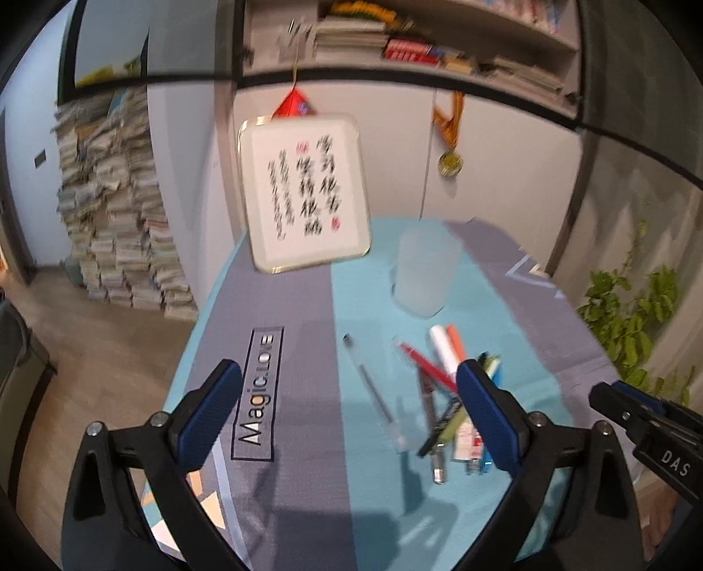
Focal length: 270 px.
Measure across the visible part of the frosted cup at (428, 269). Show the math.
Real size ≈ 7.7 cm
Edge pixels: (395, 258), (455, 278)
Apparent size = √((455 - 395)² + (278 - 258)²) = 63 px
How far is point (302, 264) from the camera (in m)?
0.412
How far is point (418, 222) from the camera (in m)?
0.566
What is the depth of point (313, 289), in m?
0.374
